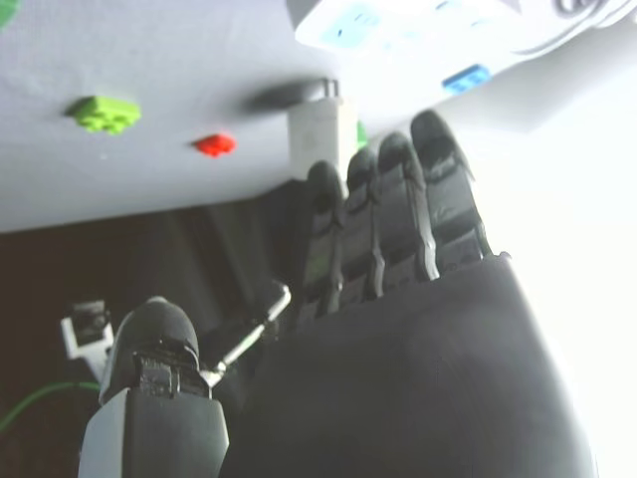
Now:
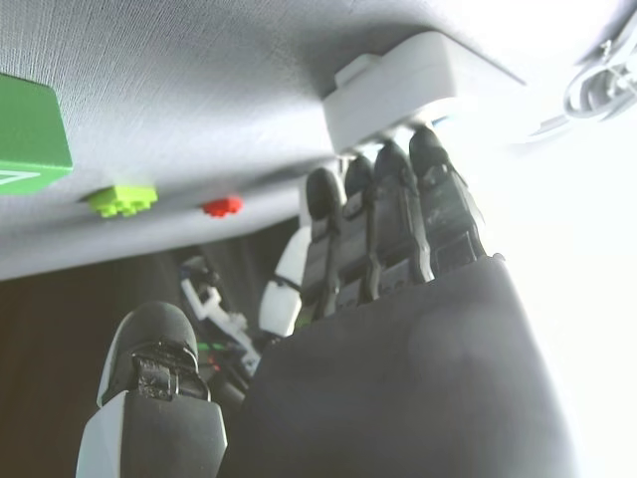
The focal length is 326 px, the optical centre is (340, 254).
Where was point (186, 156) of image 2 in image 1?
[161, 56]
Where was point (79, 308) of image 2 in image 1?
[87, 261]
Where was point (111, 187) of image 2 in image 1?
[93, 96]
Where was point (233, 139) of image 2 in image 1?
[205, 34]
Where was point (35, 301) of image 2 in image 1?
[45, 253]
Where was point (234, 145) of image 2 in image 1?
[208, 45]
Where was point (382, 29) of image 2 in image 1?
out of view
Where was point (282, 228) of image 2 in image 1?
[285, 189]
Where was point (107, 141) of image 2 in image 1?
[75, 21]
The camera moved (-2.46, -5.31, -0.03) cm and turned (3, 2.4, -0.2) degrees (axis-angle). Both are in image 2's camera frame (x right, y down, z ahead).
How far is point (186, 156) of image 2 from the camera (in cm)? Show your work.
Same point in image 1: (161, 56)
Lens distortion: small
Corrected for the turn = (161, 56) rotated by (-3, -2.4, 0.2) degrees = (149, 74)
Disparity in y = 74 - 156 = -82 px
Pixels from centre = 74 - 254 = -180 px
Depth = (focal length · move down - pixels from centre · move ahead) / disparity = (326 · (-5.31) - (-180) · (-0.03)) / (-82) = (-1731.06 - 5.4) / (-82) = -1736.46 / (-82) = 21.2 cm
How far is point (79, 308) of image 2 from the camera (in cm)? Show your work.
Same point in image 1: (87, 261)
Lens distortion: small
Corrected for the turn = (87, 261) rotated by (-3, -2.4, 0.2) degrees = (64, 278)
Disparity in y = 278 - 308 = -30 px
Pixels from centre = 278 - 254 = 24 px
Depth = (focal length · move down - pixels from centre · move ahead) / disparity = (326 · (-5.31) - 24 · (-0.03)) / (-30) = (-1731.06 - (-0.72)) / (-30) = -1730.34 / (-30) = 57.7 cm
